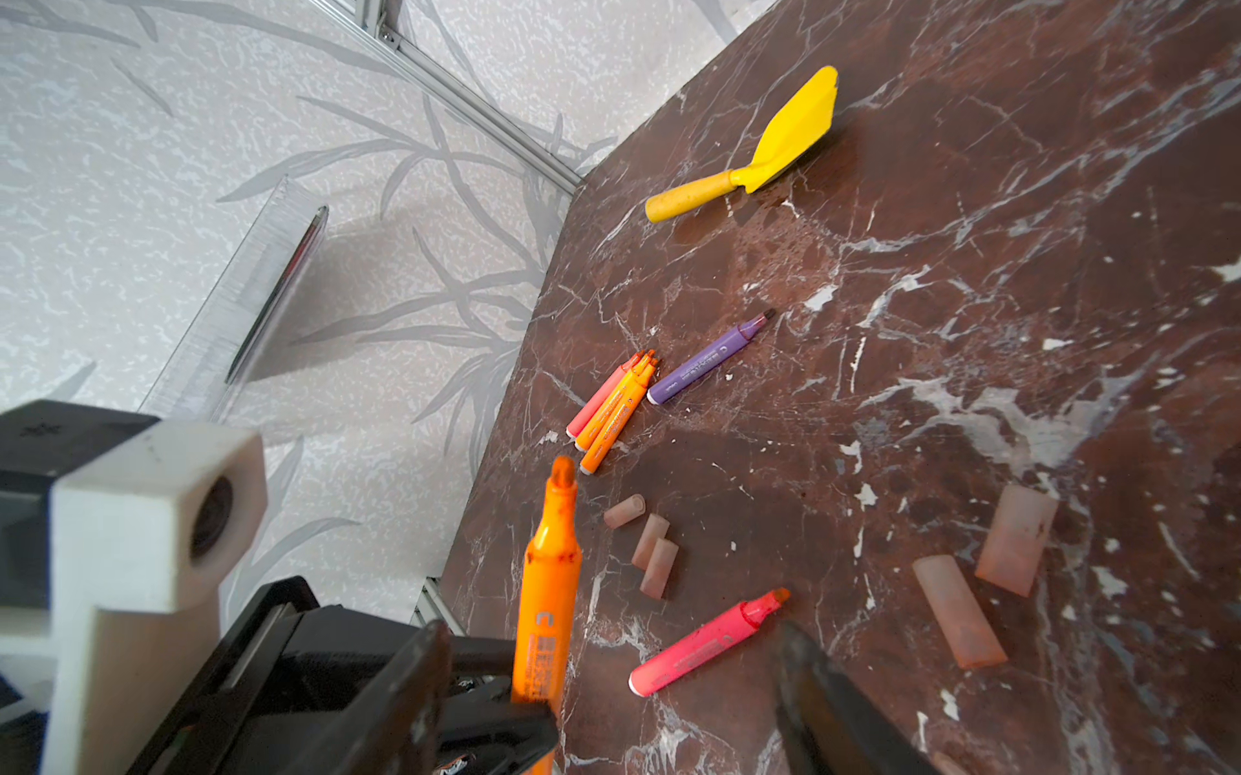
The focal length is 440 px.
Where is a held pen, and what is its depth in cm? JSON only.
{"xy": [547, 589], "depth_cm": 11.6}
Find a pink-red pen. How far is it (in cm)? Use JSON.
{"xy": [705, 644], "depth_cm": 24.8}
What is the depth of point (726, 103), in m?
0.479
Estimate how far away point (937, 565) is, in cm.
18.2
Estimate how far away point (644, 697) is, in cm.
28.4
